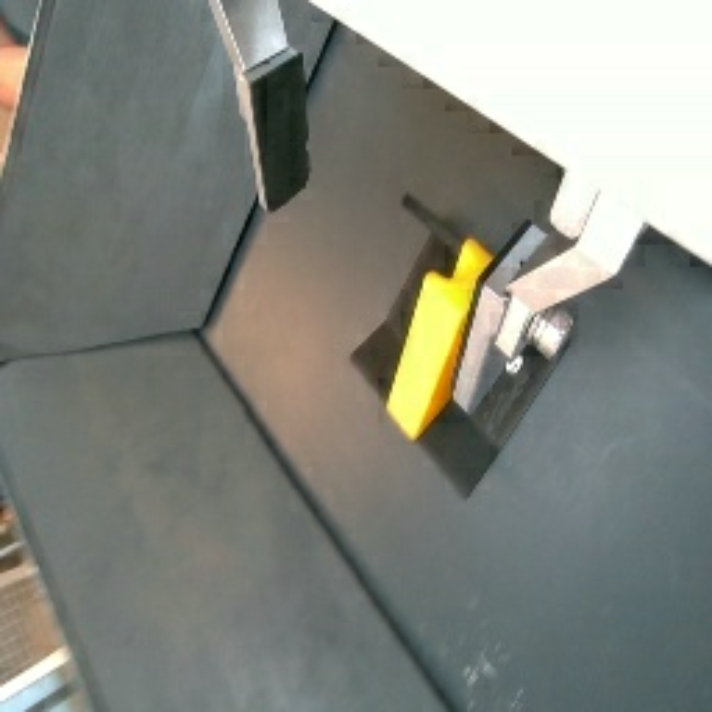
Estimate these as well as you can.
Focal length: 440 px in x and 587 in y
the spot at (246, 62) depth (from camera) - 135 millimetres
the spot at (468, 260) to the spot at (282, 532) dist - 248 millimetres
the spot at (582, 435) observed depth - 300 millimetres
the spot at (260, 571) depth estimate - 380 millimetres
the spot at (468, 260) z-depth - 265 millimetres
